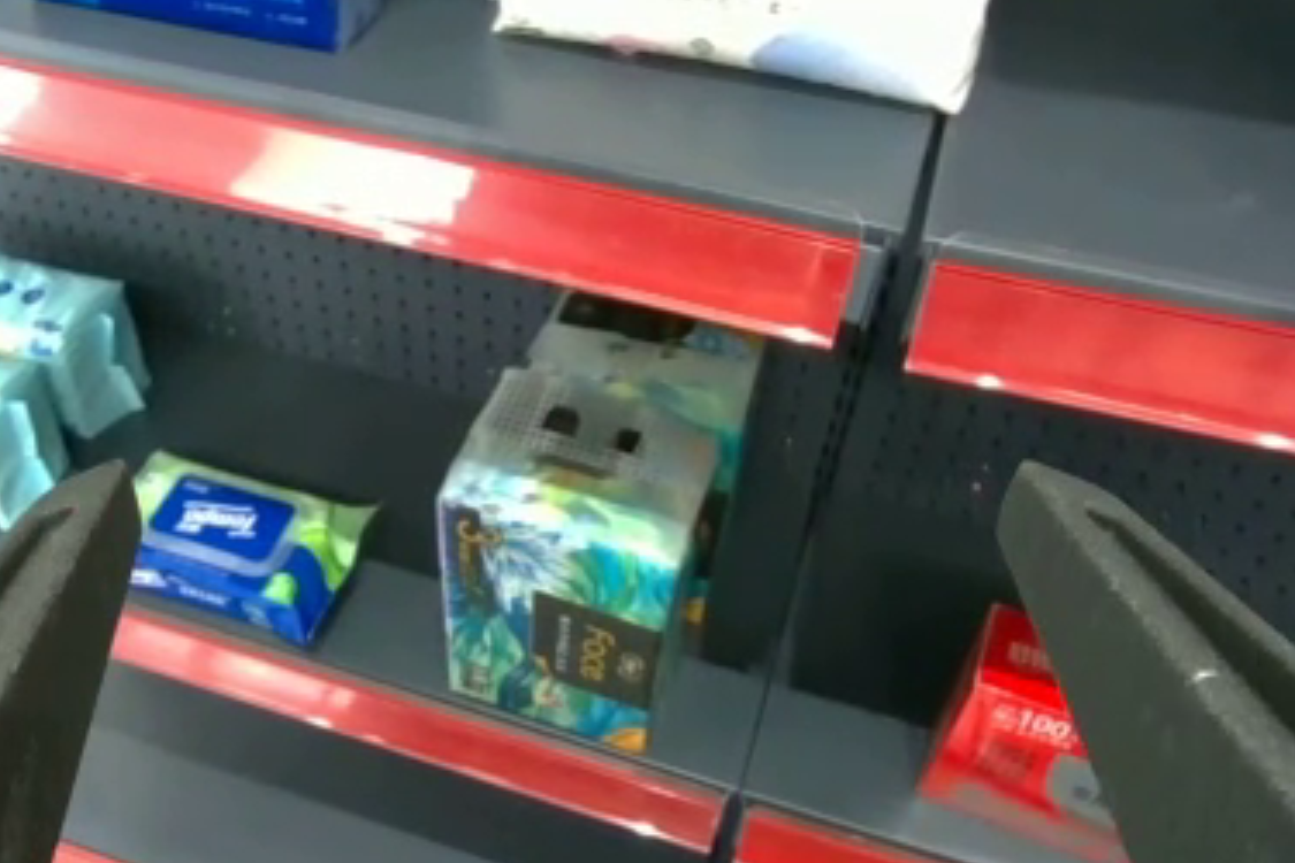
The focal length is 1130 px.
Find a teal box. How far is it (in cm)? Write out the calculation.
Location: (581, 474)
Opposite edges: (441, 513), (682, 589)
Span in pixels = sqrt((682 - 441)^2 + (589 - 513)^2) = 253 px
Physical span: about 13.4 cm
Distance from the camera = focal length * physical span / span in pixels = 1130 * 13.4 / 253 = 59.8 cm
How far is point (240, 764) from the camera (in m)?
1.097
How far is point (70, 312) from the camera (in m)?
0.831
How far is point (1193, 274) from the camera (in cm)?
38.0
